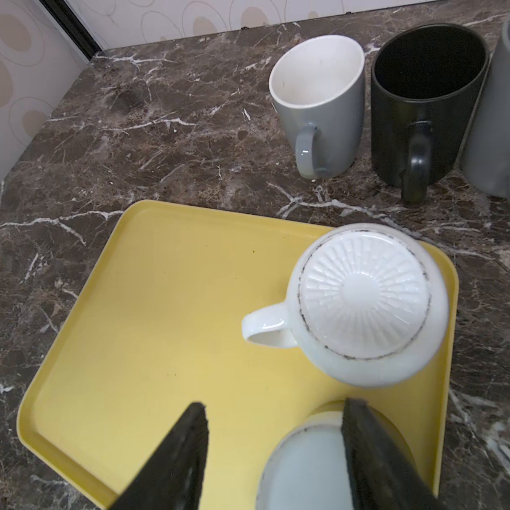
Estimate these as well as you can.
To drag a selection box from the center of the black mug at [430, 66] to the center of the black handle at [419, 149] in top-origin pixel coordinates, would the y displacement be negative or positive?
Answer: positive
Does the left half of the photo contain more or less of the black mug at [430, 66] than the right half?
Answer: less
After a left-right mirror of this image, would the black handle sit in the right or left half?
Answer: left
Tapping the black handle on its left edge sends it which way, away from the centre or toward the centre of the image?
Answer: away from the centre
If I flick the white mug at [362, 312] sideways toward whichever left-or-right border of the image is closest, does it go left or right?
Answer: right
